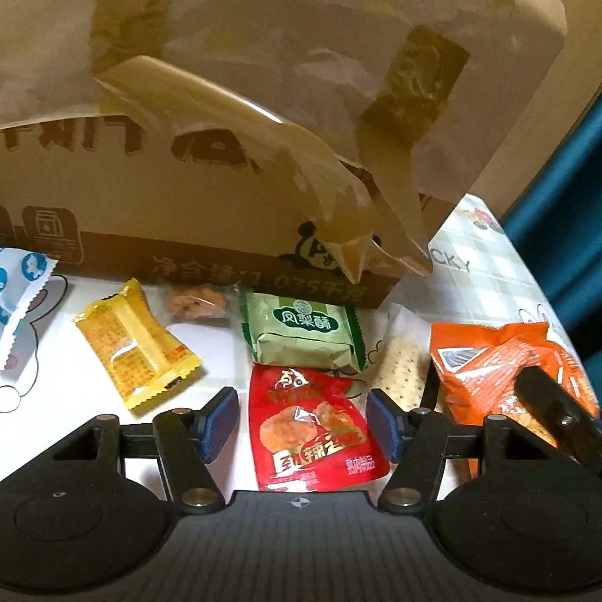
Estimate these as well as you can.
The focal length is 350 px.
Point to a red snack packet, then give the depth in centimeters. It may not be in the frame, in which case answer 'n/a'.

(309, 426), 15.8 cm

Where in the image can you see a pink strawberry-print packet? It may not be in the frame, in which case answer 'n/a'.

n/a

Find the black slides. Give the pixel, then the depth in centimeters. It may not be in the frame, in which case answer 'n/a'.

n/a

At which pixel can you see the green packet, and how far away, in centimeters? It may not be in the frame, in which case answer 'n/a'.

(304, 334), 17.8 cm

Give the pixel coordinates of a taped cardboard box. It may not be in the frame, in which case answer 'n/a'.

(170, 195)

